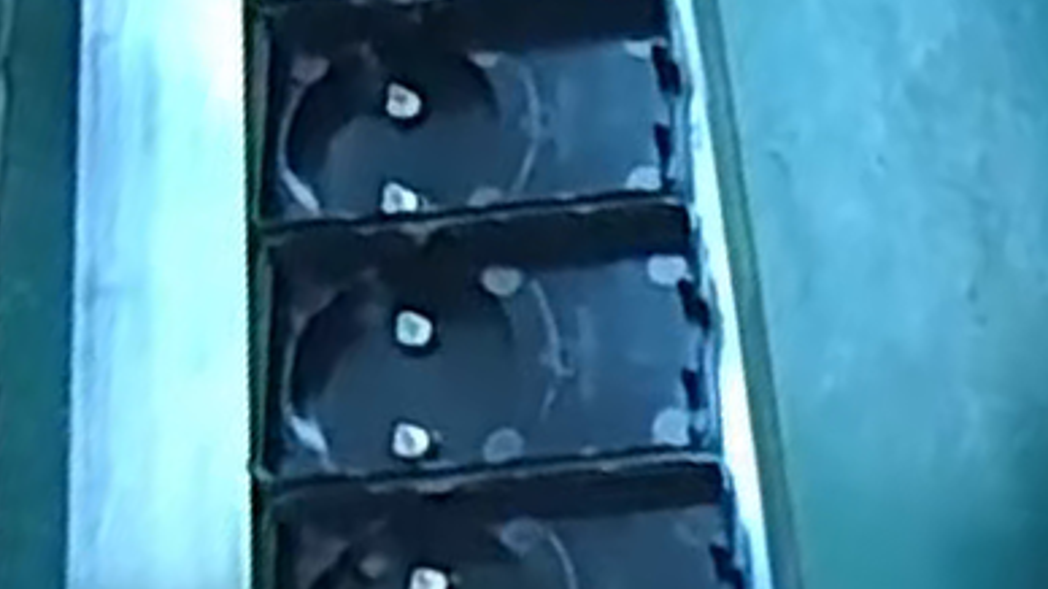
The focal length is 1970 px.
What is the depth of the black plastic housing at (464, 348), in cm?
31.6
